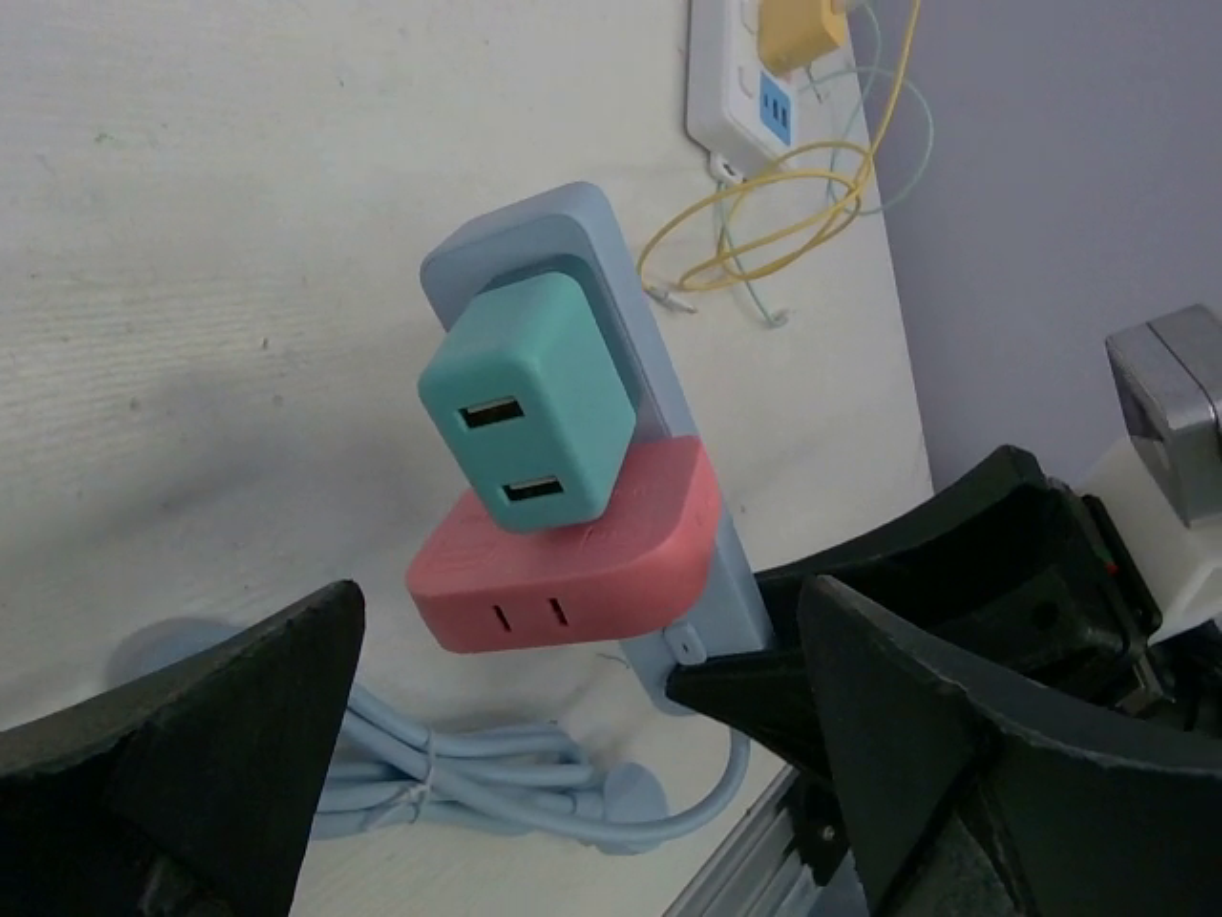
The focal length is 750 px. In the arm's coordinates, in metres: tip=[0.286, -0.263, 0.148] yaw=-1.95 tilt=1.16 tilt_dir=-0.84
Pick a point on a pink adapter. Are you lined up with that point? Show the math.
Pink adapter: pixel (613, 577)
Where the gripper would land if it went straight down: (582, 587)
Gap right in the picture ≈ -0.005 m (as if seen from straight overhead; perspective puts the point's pixel right of the landing spot)
Gap up in the picture ≈ 0.002 m
Picture right, in the arm's axes = (cos(yaw), sin(yaw)) = (cos(-1.95), sin(-1.95)) = (-0.370, -0.929)
Picture up, in the arm's axes = (-sin(yaw), cos(yaw)) = (0.929, -0.370)
Move = gap right · picture right + gap up · picture up = -0.005 · (-0.370, -0.929) + 0.002 · (0.929, -0.370) = (0.004, 0.004) m
Target = tip + move = (0.286, -0.263) + (0.004, 0.004) = (0.290, -0.259) m
Distance to move = √(0.004² + 0.004²) = 0.006 m
Lined up (within 0.02 m)? 0.006 < 0.02, so yes
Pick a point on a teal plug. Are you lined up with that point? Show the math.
Teal plug: pixel (524, 396)
Where the gripper would land if it went straight down: (582, 587)
Gap right in the picture ≈ -0.025 m
Gap up in the picture ≈ 0.033 m
Picture right, in the arm's axes = (cos(yaw), sin(yaw)) = (cos(-1.95), sin(-1.95)) = (-0.370, -0.929)
Picture up, in the arm's axes = (-sin(yaw), cos(yaw)) = (0.929, -0.370)
Move = gap right · picture right + gap up · picture up = -0.025 · (-0.370, -0.929) + 0.033 · (0.929, -0.370) = (0.040, 0.011) m
Target = tip + move = (0.286, -0.263) + (0.040, 0.011) = (0.326, -0.252) m
Distance to move = √(0.040² + 0.011²) = 0.041 m
Lined up (within 0.02 m)? 0.041 ≥ 0.02, so no
